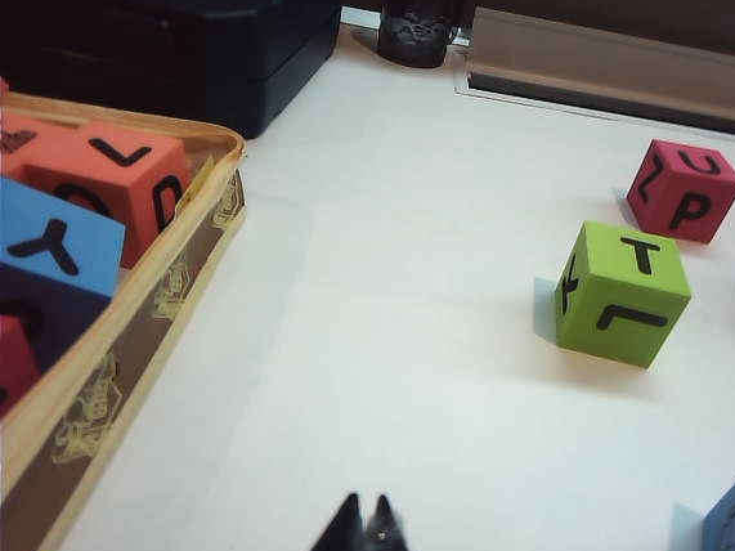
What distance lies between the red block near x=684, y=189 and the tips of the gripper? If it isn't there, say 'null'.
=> 0.373 metres
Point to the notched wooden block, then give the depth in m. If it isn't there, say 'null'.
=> null
